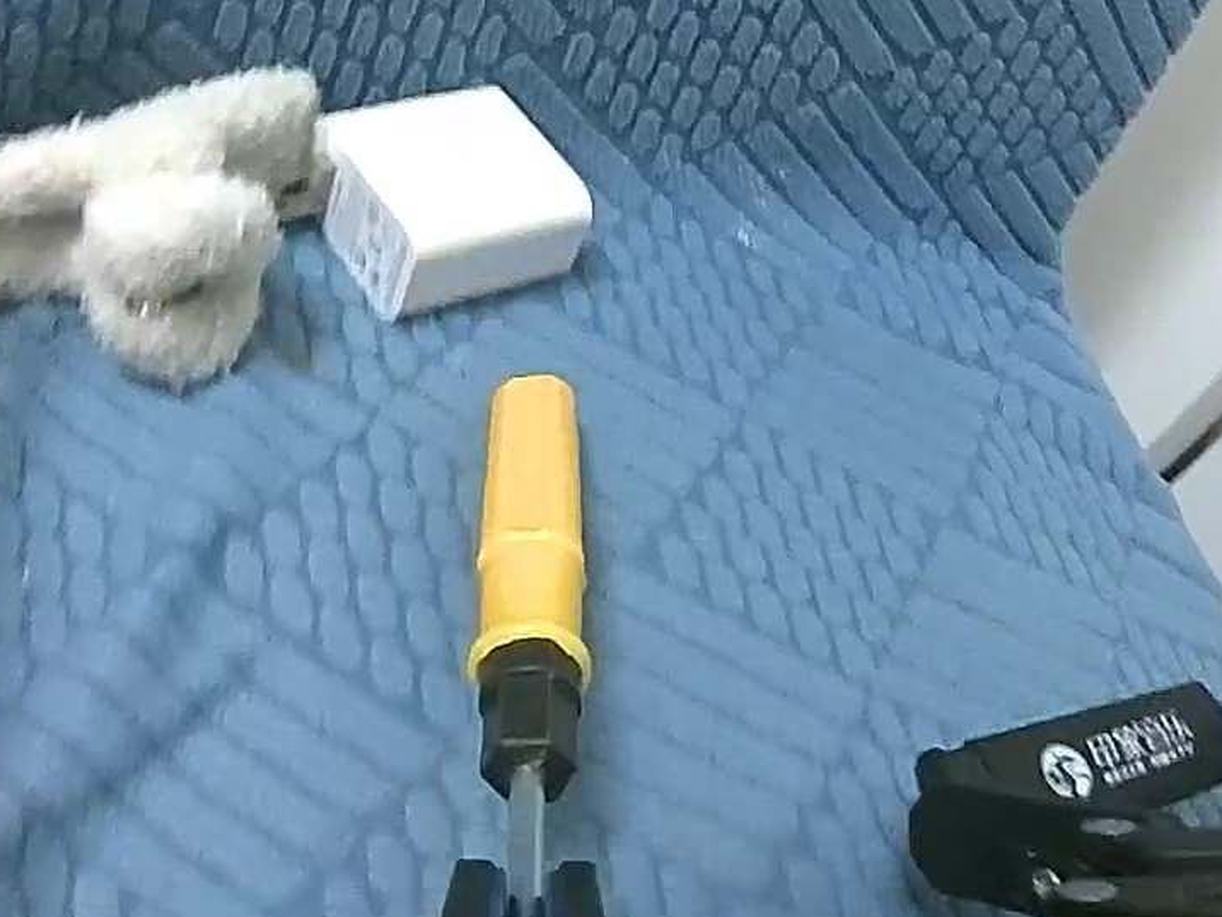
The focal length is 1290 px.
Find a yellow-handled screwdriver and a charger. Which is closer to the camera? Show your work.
Yellow-handled screwdriver: at (531, 658), depth ≈ 19.2 cm
Charger: at (446, 195), depth ≈ 28.9 cm
Depths: 19.2 < 28.9
Closer: yellow-handled screwdriver
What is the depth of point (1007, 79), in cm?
34.1
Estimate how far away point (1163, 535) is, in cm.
35.2
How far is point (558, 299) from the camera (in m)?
0.321
